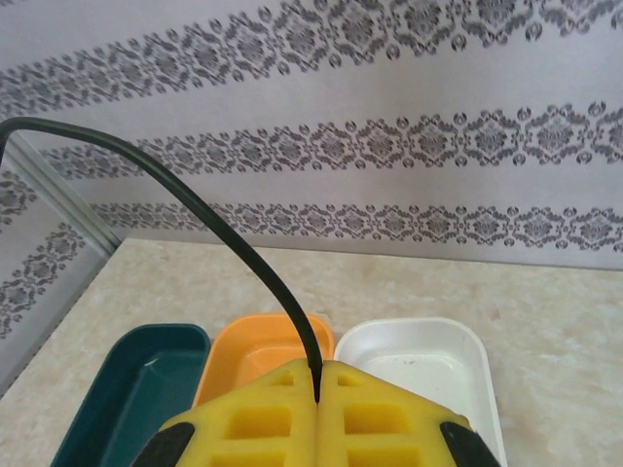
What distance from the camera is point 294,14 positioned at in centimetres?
36.8

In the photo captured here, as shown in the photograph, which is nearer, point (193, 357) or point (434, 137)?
point (434, 137)

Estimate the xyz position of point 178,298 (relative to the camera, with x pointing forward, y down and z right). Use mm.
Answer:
(665, 105, -232)

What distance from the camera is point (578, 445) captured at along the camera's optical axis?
0.373 meters

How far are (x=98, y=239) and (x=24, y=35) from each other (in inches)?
16.99

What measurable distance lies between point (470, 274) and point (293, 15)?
1.293 feet

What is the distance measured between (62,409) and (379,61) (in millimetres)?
654

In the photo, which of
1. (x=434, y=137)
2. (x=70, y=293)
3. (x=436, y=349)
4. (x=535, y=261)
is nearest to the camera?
(x=434, y=137)

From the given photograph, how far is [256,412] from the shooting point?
7.1 cm

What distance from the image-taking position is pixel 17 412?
0.599 meters

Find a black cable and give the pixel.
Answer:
(224, 229)

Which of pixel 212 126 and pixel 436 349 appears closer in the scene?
pixel 436 349

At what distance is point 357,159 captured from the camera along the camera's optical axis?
1.570 ft

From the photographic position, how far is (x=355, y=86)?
1.329 ft

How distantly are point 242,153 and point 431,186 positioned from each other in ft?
0.841

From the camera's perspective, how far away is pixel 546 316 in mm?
463

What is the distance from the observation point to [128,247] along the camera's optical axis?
0.809 meters

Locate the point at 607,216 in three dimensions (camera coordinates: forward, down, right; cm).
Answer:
(42.6, -2.4, 33.3)
